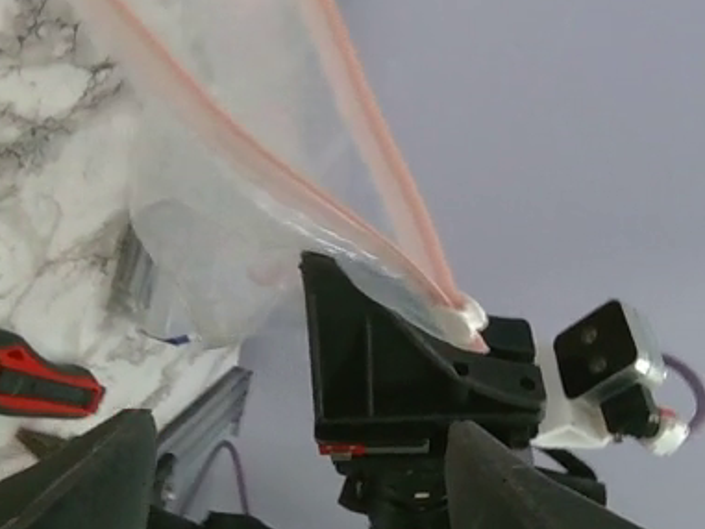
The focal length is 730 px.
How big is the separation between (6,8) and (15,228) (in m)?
0.102

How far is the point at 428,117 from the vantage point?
0.787 meters

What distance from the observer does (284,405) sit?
0.887 meters

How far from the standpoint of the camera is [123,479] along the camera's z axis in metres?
0.122

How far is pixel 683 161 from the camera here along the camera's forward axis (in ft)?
2.446

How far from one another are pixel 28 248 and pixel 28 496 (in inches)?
11.94

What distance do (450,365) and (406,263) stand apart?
0.307 feet

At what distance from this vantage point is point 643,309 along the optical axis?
774 mm

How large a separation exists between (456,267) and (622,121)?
0.221 m

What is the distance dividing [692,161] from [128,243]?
0.562 m

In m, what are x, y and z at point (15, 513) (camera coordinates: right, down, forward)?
(-0.042, 0.031, 0.085)

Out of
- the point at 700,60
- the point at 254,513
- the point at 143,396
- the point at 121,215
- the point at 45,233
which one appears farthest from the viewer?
the point at 254,513

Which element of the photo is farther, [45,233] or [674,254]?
[674,254]

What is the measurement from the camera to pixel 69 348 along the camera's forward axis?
17.28 inches

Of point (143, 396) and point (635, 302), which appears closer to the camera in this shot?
point (143, 396)

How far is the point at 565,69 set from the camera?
754 millimetres

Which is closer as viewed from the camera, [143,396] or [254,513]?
[143,396]

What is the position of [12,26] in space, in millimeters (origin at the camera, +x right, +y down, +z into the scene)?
(-144, -100, 312)

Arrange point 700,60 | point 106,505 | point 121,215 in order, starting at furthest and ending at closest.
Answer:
point 700,60 > point 121,215 > point 106,505

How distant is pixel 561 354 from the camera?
35.1 centimetres

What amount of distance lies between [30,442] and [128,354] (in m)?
0.122

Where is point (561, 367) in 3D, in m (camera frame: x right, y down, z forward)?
(0.100, 0.050, 0.347)

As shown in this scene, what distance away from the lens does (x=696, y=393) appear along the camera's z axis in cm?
76.3
